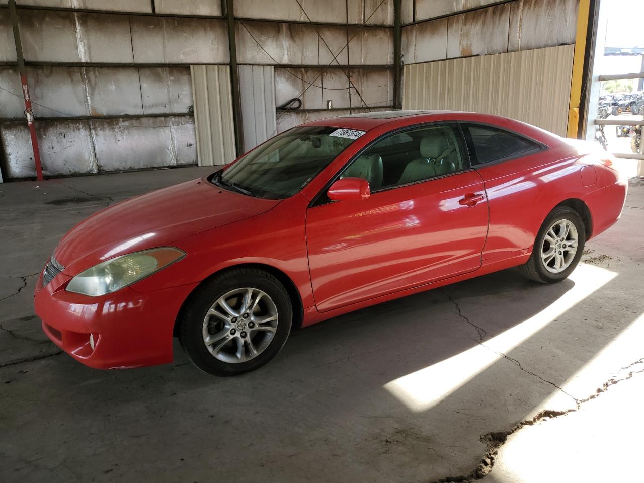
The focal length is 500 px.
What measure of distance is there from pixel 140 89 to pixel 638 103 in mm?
11395

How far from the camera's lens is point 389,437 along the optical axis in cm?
234

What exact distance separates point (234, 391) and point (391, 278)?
1183 mm

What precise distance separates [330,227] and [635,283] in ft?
9.32

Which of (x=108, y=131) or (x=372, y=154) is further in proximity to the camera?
(x=108, y=131)

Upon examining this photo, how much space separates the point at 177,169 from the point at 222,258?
36.0 feet

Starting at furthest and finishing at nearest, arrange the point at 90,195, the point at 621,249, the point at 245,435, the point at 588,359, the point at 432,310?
the point at 90,195 > the point at 621,249 > the point at 432,310 > the point at 588,359 > the point at 245,435

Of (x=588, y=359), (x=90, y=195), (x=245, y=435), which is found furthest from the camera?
(x=90, y=195)

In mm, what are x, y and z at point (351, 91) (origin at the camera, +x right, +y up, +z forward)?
(875, 4463, 14969)

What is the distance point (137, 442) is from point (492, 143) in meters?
3.01

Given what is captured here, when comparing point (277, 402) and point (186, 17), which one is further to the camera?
point (186, 17)

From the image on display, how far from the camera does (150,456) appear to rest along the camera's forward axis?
88.9 inches

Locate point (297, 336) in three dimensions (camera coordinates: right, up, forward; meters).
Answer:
(-0.16, -0.64, 3.39)

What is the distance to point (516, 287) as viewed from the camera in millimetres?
4109

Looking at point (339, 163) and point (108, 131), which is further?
point (108, 131)

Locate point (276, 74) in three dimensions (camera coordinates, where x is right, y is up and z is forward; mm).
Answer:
(-1254, 4606, 13867)

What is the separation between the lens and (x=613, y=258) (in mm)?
4797

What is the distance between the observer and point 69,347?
268 cm

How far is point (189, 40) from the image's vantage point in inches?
496

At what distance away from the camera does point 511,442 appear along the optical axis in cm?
229

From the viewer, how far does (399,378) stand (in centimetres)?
284

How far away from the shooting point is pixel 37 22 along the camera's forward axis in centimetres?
1107

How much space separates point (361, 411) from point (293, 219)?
110 cm
